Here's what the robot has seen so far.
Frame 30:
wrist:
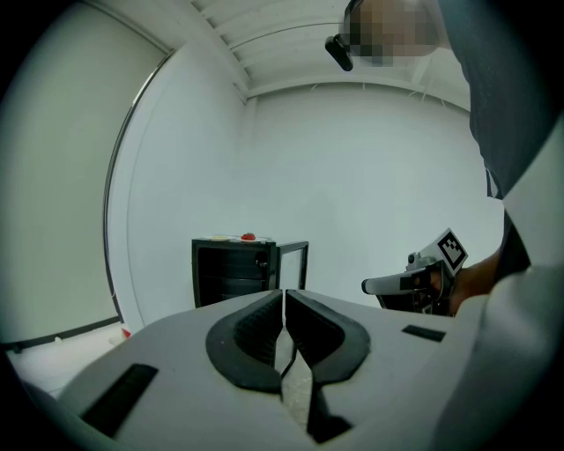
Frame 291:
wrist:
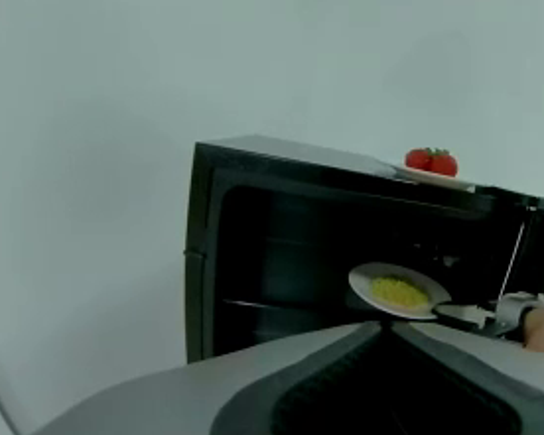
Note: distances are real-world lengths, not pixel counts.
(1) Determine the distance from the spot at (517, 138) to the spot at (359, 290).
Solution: Close to 0.82m.
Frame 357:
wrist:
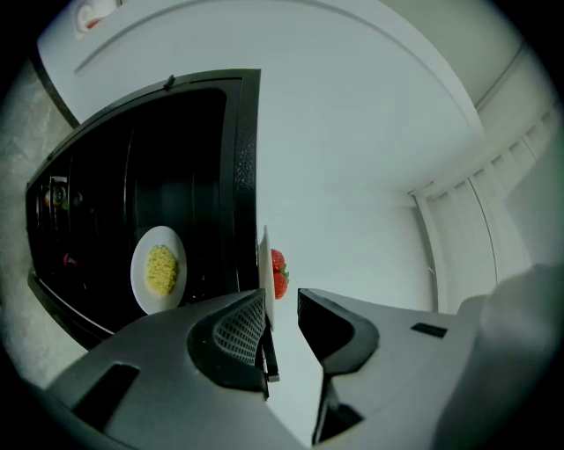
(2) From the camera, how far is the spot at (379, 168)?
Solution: It's 0.82m away.
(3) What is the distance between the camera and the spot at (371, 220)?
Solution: That's 1.02m.
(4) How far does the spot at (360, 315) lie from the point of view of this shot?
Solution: Around 0.06m.
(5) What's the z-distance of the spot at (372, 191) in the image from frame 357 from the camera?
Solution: Looks like 1.09m.
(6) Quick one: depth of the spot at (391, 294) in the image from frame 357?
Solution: Roughly 0.89m from the viewpoint.
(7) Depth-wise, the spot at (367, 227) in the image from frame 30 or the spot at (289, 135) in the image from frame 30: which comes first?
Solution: The closer one is the spot at (367, 227) in the image from frame 30.
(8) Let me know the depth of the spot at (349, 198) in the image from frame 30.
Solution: 1.13m, roughly.
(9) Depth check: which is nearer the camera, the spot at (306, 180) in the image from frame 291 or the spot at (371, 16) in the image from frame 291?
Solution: The spot at (306, 180) in the image from frame 291 is the nearer one.
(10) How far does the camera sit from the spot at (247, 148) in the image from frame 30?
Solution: Roughly 1.35m from the viewpoint.
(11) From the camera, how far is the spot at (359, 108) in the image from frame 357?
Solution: Close to 0.44m.
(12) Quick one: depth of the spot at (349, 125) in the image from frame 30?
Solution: About 1.14m from the camera.
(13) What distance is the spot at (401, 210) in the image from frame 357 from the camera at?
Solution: 1.13m from the camera.
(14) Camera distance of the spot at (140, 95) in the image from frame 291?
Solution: The depth is 0.63m.
